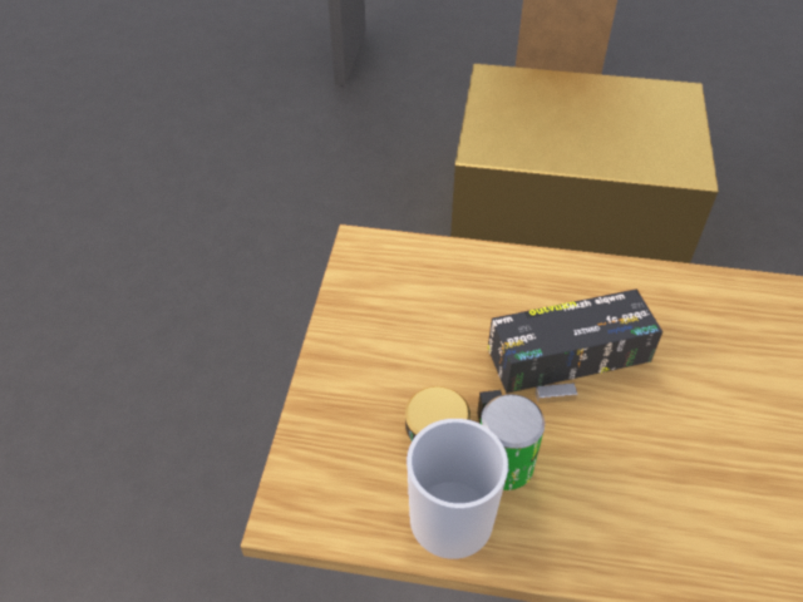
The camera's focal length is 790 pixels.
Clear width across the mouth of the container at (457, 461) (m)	0.100 m
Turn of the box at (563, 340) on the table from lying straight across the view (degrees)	14°
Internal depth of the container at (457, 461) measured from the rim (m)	0.132 m
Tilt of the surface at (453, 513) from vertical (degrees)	1°
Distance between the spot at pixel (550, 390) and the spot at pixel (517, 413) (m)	0.149 m
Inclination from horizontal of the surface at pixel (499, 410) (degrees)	0°
